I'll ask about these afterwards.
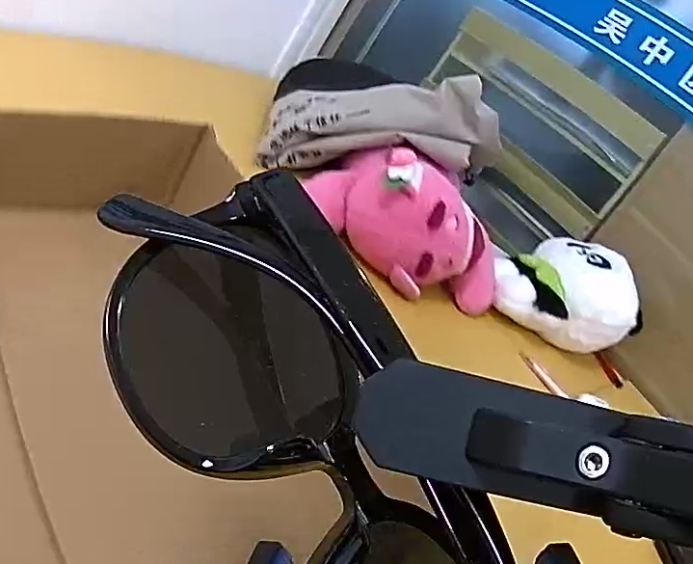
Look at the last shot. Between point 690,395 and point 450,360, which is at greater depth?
point 690,395
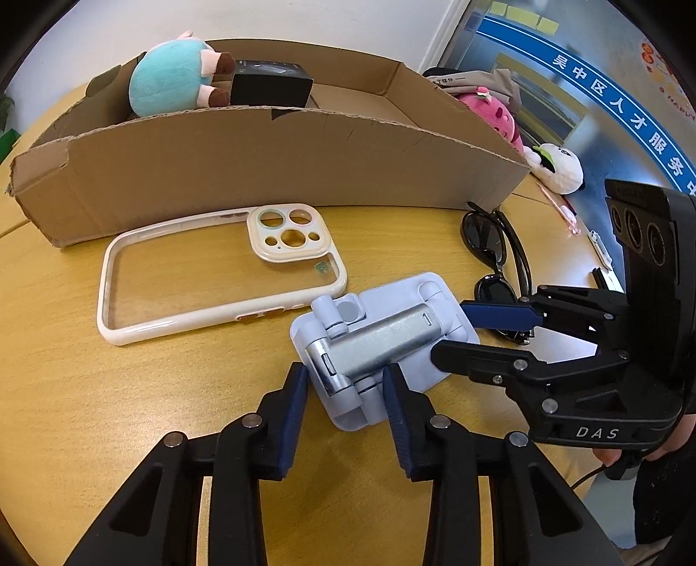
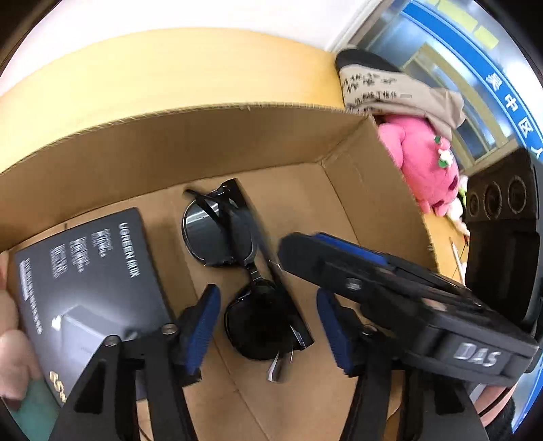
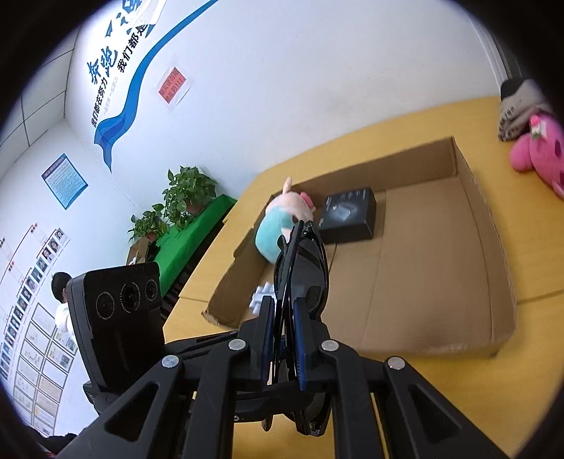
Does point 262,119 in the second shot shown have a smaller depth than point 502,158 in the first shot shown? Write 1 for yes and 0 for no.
1
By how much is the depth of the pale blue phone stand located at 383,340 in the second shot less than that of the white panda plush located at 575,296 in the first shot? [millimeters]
508 mm
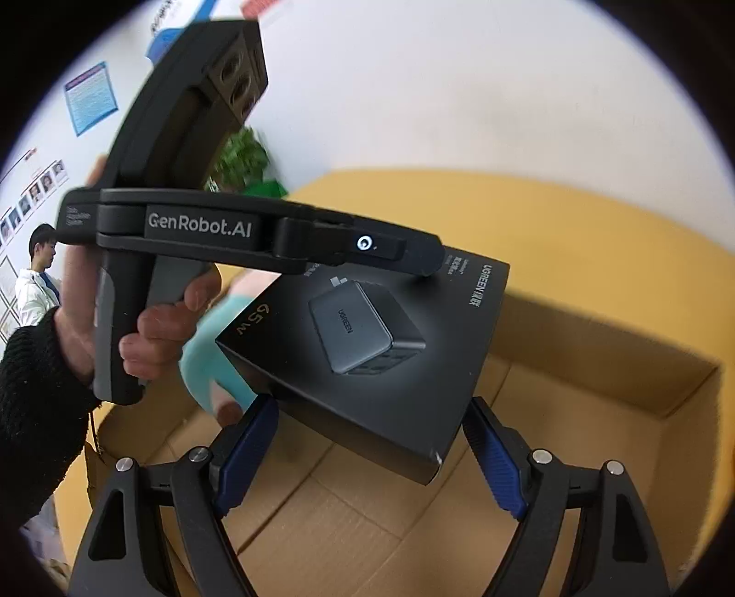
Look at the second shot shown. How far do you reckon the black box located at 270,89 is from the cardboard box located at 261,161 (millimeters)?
213 mm
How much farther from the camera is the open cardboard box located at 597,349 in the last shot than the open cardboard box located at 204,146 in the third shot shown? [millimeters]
66 mm
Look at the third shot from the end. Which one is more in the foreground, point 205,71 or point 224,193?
point 224,193
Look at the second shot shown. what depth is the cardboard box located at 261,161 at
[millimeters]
127 mm
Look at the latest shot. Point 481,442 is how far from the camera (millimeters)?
90 mm
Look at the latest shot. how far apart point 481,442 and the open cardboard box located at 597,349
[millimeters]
192 mm
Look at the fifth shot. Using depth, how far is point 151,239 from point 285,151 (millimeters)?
1059 mm
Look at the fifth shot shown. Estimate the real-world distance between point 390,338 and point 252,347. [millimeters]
52 mm
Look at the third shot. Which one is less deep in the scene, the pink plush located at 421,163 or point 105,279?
point 105,279
